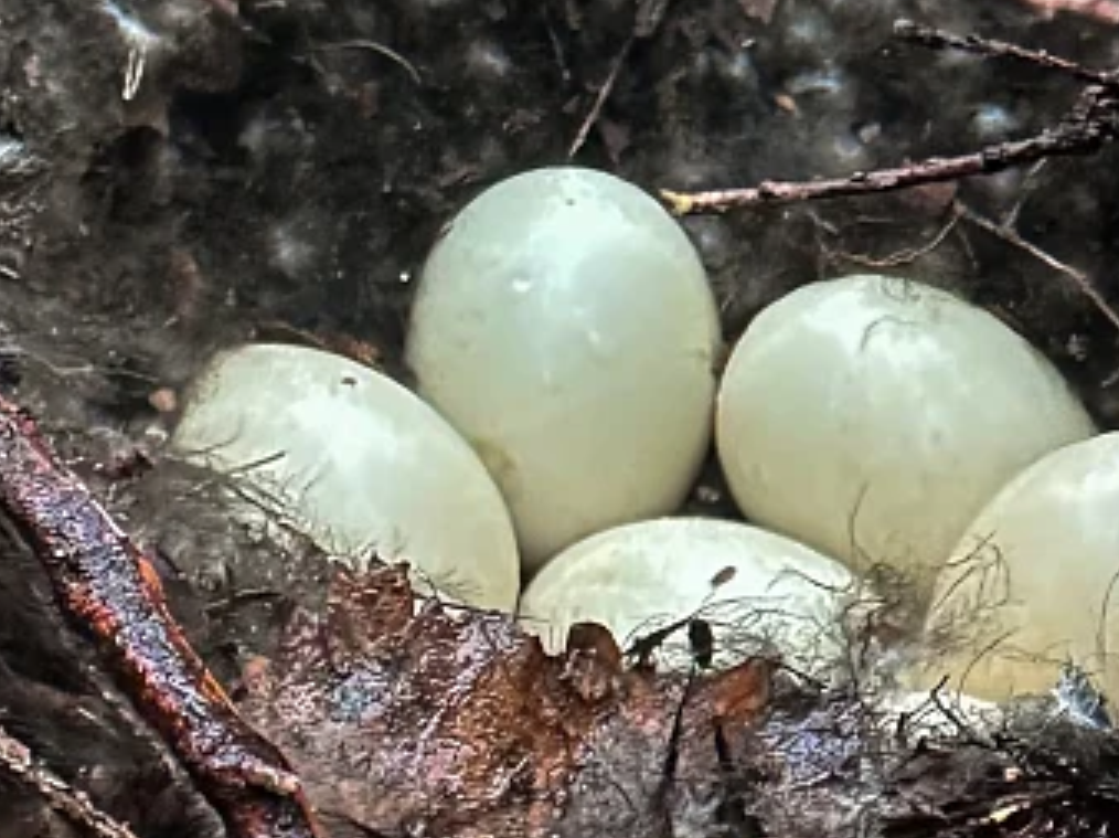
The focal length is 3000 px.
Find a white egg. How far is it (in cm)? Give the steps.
Pixel: (571, 352)
Edges: (531, 173), (607, 528)
Span in pixels = √((607 - 531)² + (528 - 173)²) = 363 px
Real span ≈ 6.2 cm
Depth = focal length × real span / span in pixels = 3000 × 6.2 / 363 = 51.2 cm
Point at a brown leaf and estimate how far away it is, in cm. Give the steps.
Pixel: (534, 763)
Edges: (243, 703), (865, 809)
Span in pixels = √((865 - 243)² + (809 - 703)²) = 631 px
Real span ≈ 8.7 cm
Depth = focal length × real span / span in pixels = 3000 × 8.7 / 631 = 41.4 cm
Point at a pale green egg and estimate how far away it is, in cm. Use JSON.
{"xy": [1117, 577], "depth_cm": 46.1}
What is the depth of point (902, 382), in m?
0.498
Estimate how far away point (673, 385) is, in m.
0.519
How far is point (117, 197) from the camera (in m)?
0.518
